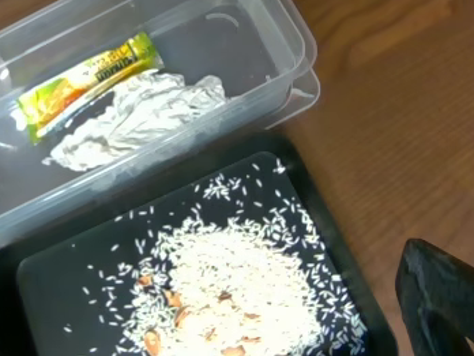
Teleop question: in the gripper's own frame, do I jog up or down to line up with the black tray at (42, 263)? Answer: down
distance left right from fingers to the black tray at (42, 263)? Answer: 11.3 centimeters to the left
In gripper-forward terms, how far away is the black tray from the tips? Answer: 21.7 centimeters
